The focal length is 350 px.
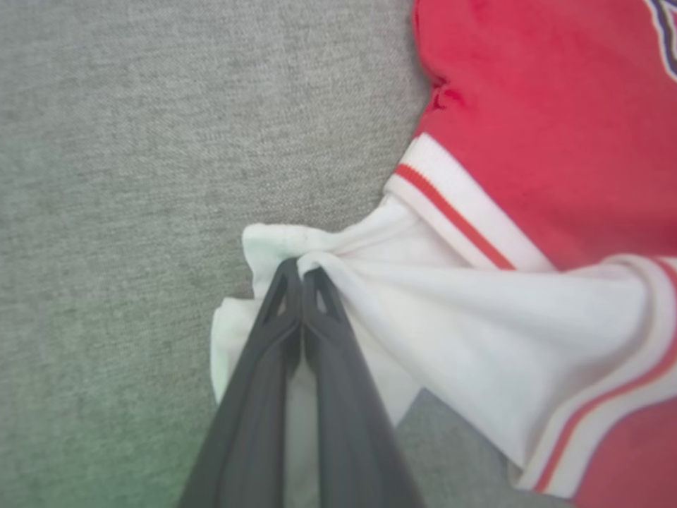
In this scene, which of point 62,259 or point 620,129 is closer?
point 62,259

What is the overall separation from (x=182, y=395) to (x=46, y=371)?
0.036 meters

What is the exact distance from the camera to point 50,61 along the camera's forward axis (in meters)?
0.093

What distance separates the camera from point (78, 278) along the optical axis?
8.6 centimetres

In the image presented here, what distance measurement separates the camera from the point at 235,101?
0.317 ft

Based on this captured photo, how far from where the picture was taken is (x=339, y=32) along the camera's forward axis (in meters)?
0.103

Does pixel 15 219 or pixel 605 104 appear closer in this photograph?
pixel 15 219

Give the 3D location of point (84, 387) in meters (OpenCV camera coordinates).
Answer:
(-0.065, 0.034, 0.084)

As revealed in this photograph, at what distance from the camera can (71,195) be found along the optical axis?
89mm

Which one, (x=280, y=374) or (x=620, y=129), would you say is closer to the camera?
(x=280, y=374)

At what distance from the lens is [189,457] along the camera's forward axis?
86mm

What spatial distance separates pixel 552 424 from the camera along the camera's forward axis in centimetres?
9.5

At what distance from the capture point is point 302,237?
0.305ft

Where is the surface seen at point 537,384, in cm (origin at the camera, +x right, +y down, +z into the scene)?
(5.3, 3.5, 9.4)

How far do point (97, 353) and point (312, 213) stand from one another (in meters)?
0.067

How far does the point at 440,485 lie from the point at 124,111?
0.444 ft

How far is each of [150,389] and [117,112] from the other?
0.077 meters

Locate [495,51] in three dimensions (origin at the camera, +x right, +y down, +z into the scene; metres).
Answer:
(0.050, -0.065, 0.108)

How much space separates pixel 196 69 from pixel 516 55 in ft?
0.329

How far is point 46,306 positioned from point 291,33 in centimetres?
10.4

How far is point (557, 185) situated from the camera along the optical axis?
102mm
